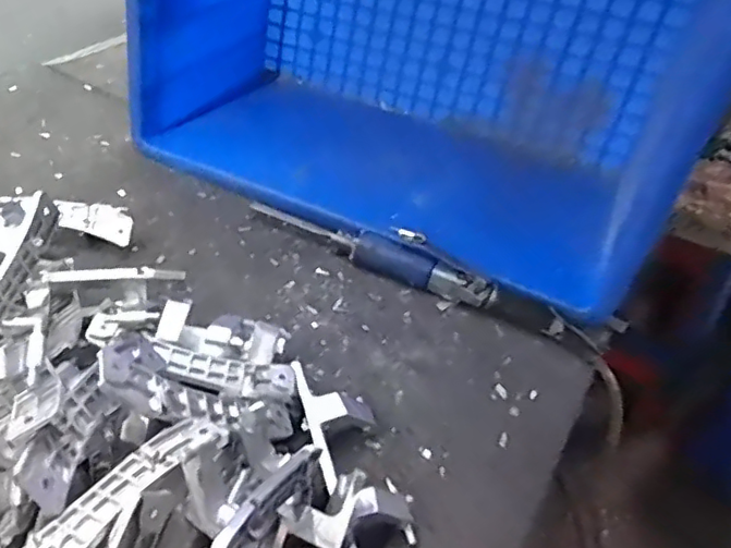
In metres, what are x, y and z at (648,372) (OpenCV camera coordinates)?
(0.557, 0.193, 1.503)

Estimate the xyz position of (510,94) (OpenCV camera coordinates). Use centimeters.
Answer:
(17.4, -23.0, 85.7)

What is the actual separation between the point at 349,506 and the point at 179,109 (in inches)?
21.98

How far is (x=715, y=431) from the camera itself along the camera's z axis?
1.496 meters

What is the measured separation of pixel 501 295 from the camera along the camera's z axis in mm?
631

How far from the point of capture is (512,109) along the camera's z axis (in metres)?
0.869

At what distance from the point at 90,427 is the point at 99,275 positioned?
0.144 metres

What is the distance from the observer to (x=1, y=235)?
0.420 m

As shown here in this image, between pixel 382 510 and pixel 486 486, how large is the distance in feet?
0.343

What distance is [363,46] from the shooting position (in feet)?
2.889

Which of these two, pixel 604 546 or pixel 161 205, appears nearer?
pixel 161 205

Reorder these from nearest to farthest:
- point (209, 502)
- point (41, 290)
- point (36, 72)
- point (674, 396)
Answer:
point (209, 502), point (41, 290), point (36, 72), point (674, 396)

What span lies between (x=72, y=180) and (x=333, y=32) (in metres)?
0.421

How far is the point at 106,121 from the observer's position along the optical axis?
758mm

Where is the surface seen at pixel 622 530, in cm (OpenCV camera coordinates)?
(51.6, 53.2, 155.9)

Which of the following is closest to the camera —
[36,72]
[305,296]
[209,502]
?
[209,502]

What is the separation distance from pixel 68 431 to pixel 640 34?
0.738 metres

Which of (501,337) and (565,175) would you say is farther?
(565,175)

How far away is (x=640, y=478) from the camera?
157.3cm

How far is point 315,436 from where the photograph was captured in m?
0.468

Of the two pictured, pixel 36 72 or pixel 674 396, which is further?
pixel 674 396

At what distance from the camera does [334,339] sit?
1.887ft

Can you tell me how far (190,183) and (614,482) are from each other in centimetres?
124.9
